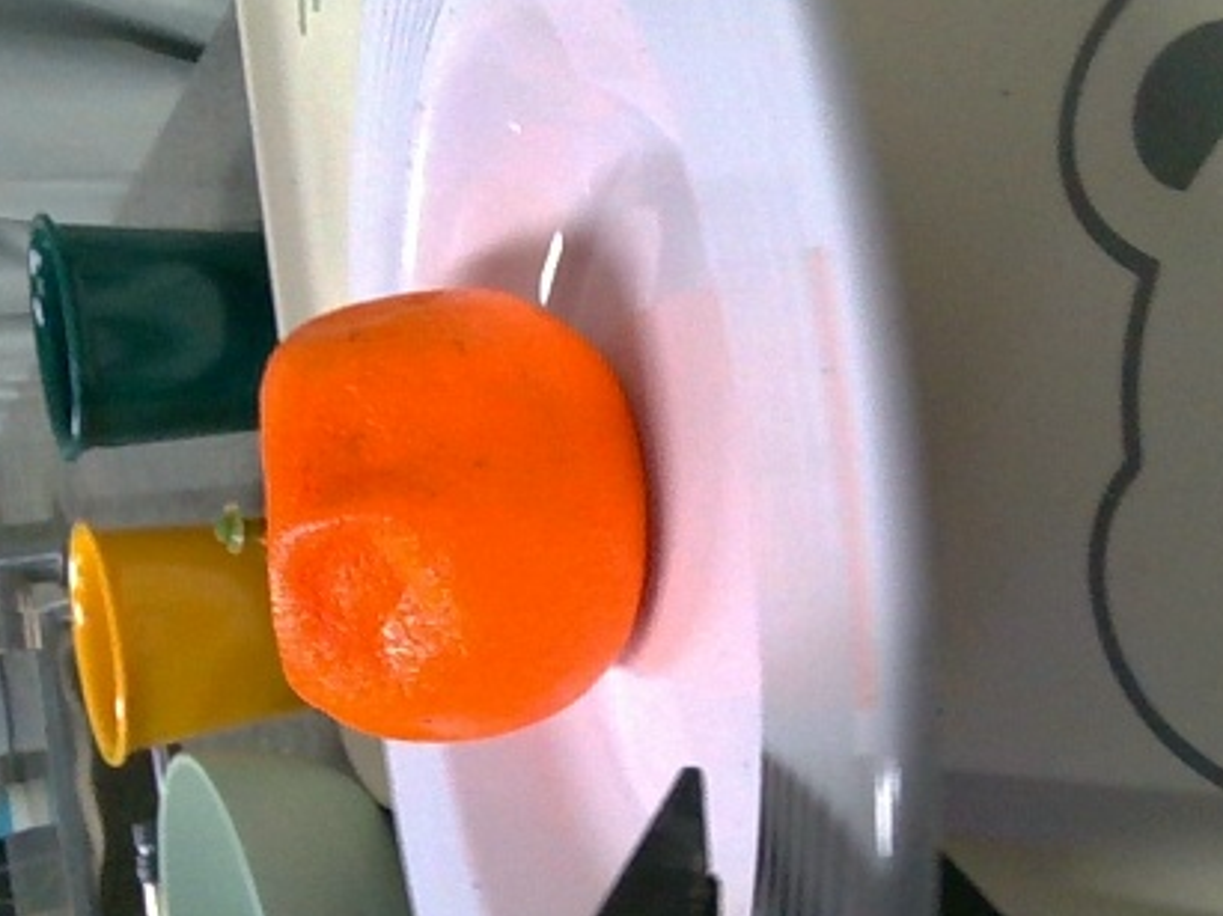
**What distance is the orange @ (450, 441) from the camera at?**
Approximately 0.162 metres.

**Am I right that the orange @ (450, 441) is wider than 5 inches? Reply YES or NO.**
NO.

